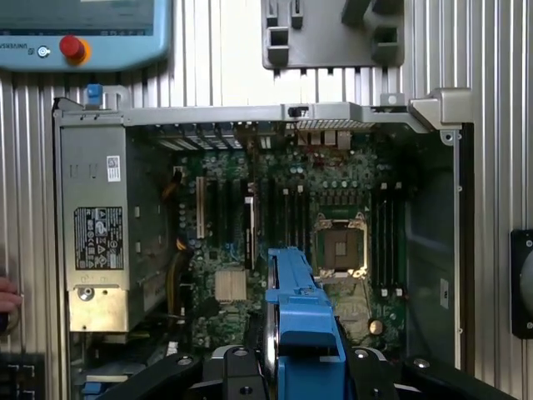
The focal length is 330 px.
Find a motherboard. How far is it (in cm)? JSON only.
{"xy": [325, 196], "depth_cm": 46.6}
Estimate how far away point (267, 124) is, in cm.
34.7
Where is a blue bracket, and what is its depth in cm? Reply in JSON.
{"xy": [311, 377], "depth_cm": 9.5}
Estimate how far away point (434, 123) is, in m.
0.32
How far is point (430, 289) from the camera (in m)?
0.39
